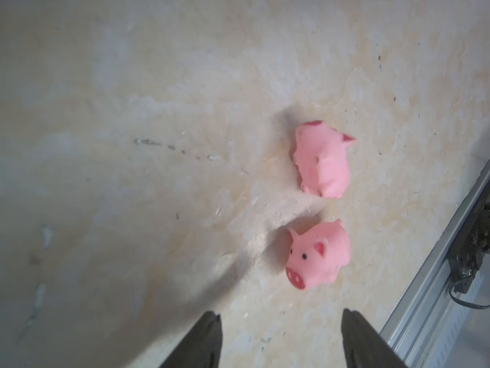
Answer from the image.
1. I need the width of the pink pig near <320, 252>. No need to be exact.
approx. 4 centimetres
